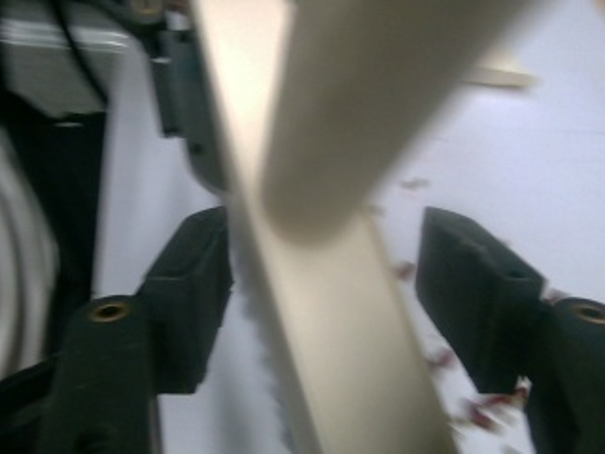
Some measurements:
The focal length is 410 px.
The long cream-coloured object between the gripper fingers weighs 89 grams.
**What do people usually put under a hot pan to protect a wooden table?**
A trivet or heatproof mat

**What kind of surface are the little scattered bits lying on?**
A plain white surface

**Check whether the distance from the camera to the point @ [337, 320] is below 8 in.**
Yes

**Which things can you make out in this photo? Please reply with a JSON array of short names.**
["black gripper fingers", "long cream-coloured object", "white surface", "scattered reddish-brown bits", "black cable"]

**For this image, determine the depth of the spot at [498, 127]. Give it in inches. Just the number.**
12.8

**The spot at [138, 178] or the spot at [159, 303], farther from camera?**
spot at [138, 178]

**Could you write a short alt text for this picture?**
A blurry close-up of a long cream-coloured object between two black gripper fingers, above a white surface with reddish-brown bits on it.

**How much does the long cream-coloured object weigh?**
The long cream-coloured object weighs 89 grams.

